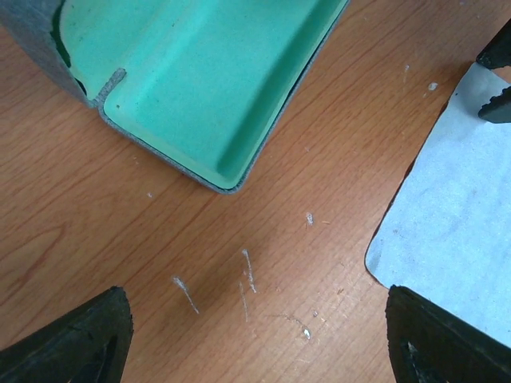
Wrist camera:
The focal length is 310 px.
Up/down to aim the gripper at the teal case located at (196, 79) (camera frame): up
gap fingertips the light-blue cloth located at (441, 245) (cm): 12.1
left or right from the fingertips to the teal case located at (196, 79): left
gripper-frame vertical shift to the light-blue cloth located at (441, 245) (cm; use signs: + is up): -2.3
